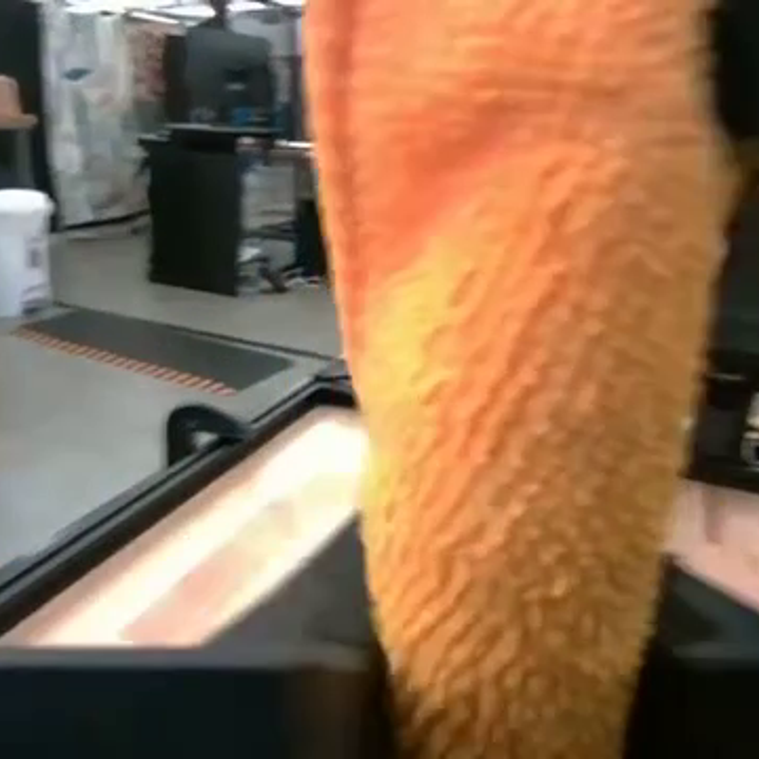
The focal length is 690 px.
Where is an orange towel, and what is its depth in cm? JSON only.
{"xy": [521, 159], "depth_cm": 5.2}
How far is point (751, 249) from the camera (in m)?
0.496
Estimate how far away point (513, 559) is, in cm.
5.6
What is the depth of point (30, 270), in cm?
354.8
